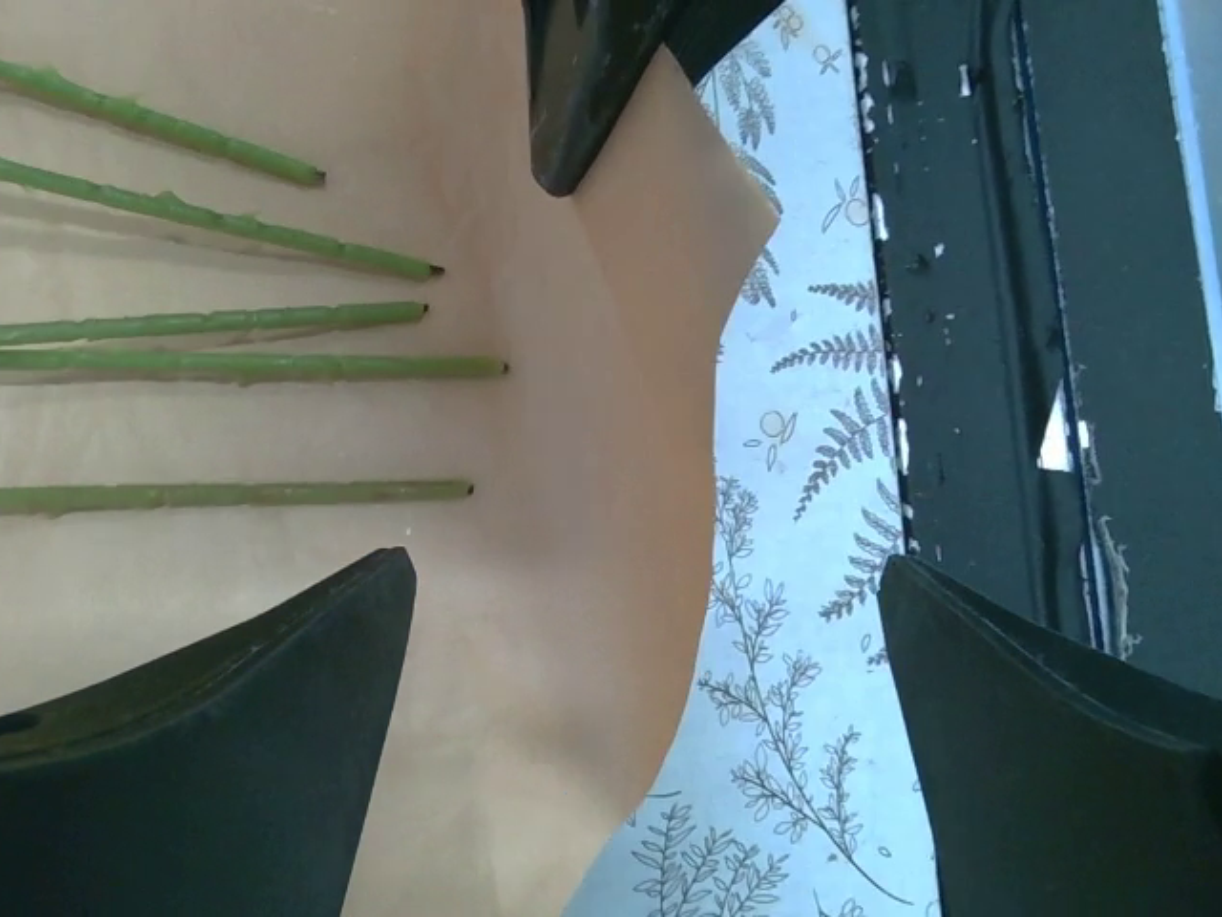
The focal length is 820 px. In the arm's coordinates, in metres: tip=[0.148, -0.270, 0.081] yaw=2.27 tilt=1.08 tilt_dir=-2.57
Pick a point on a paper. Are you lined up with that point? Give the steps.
Paper: pixel (8, 610)
Where the gripper would land if it went straight down: (590, 589)
Error right in the picture ≈ -0.134 m
Error up in the picture ≈ -0.006 m
Picture right, in the arm's axes = (cos(yaw), sin(yaw)) = (cos(2.27), sin(2.27)) = (-0.644, 0.765)
Picture up, in the arm's axes = (-sin(yaw), cos(yaw)) = (-0.765, -0.644)
Move = error right × picture right + error up × picture up = -0.134 × (-0.644, 0.765) + (-0.006) × (-0.765, -0.644) = (0.091, -0.099) m
New position = tip + move = (0.148, -0.270) + (0.091, -0.099) = (0.239, -0.369) m
Distance to move = √(0.091² + (-0.099)²) = 0.134 m
Lined up (within 0.02 m)? 0.134 ≥ 0.02, so no
